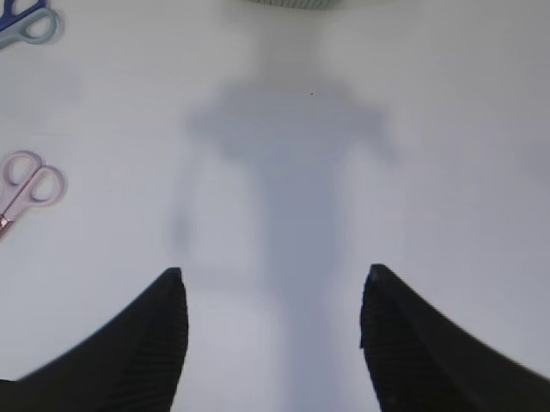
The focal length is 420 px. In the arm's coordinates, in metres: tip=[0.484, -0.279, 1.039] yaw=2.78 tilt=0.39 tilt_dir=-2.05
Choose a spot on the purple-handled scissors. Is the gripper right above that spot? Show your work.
Purple-handled scissors: pixel (15, 25)
Where the gripper would land: (253, 208)
Offset right in the picture ≈ -0.198 m
Offset up in the picture ≈ 0.156 m
Picture right, in the arm's axes = (cos(yaw), sin(yaw)) = (cos(2.78), sin(2.78)) = (-0.935, 0.354)
Picture up, in the arm's axes = (-sin(yaw), cos(yaw)) = (-0.354, -0.935)
Move = offset right × picture right + offset up × picture up = -0.198 × (-0.935, 0.354) + 0.156 × (-0.354, -0.935) = (0.130, -0.216) m
Target = tip + move = (0.484, -0.279) + (0.130, -0.216) = (0.614, -0.495) m
Length of the move = √(0.130² + (-0.216)²) = 0.252 m
Lined up (within 0.02 m)? 0.252 ≥ 0.02, so no
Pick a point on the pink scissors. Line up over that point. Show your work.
Pink scissors: pixel (18, 197)
Where the gripper would land: (253, 208)
Offset right in the picture ≈ -0.194 m
Offset up in the picture ≈ 0.011 m
Picture right, in the arm's axes = (cos(yaw), sin(yaw)) = (cos(2.78), sin(2.78)) = (-0.935, 0.354)
Picture up, in the arm's axes = (-sin(yaw), cos(yaw)) = (-0.354, -0.935)
Move = offset right × picture right + offset up × picture up = -0.194 × (-0.935, 0.354) + 0.011 × (-0.354, -0.935) = (0.177, -0.079) m
Target = tip + move = (0.484, -0.279) + (0.177, -0.079) = (0.661, -0.358) m
Length of the move = √(0.177² + (-0.079)²) = 0.194 m
Lined up to begin with (within 0.02 m)? 0.194 ≥ 0.02, so no
